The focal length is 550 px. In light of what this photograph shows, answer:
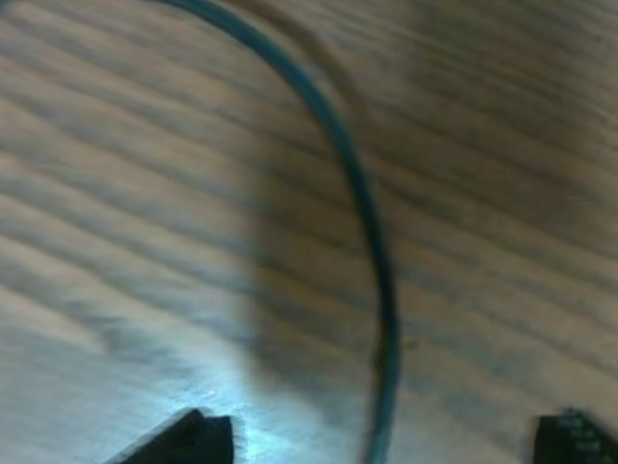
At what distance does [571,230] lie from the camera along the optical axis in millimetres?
146

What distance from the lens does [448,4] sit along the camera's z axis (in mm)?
149

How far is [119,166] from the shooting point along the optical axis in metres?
0.152

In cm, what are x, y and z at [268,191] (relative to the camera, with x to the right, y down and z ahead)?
(-1.0, -1.1, 15.0)

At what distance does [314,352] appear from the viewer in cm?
14.9

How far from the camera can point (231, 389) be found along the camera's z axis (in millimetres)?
150

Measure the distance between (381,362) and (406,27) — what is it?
3.64 inches

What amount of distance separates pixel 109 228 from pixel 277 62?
6.3cm

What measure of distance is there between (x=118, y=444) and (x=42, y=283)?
47 mm

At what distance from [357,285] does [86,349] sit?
0.242ft

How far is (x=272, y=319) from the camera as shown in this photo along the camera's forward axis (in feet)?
0.491

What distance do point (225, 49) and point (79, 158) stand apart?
0.048 meters

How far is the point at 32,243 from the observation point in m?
0.153

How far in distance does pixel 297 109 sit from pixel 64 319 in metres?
0.083

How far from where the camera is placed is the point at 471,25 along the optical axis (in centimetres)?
14.8

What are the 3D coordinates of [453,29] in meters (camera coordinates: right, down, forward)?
(0.040, -0.056, 0.148)

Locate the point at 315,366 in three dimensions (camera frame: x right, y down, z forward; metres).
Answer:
(0.002, 0.037, 0.149)

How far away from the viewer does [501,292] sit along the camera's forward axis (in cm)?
14.7
